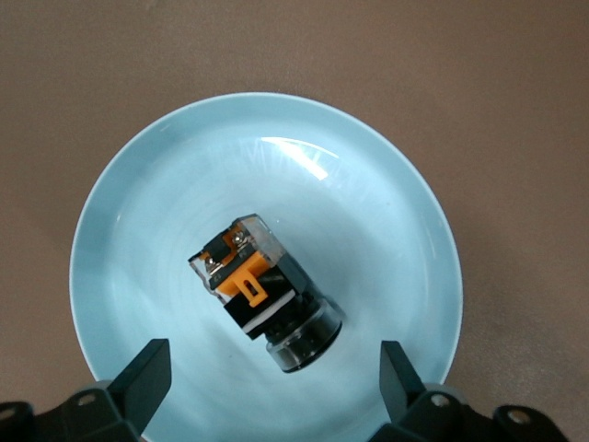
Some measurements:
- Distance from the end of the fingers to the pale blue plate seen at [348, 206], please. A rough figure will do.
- Something like 3 inches.
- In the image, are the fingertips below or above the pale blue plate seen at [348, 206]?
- In the image, the fingertips are below the pale blue plate seen at [348, 206].
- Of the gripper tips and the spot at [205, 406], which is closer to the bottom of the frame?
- The spot at [205, 406] is nearer the bottom of the frame than the gripper tips.
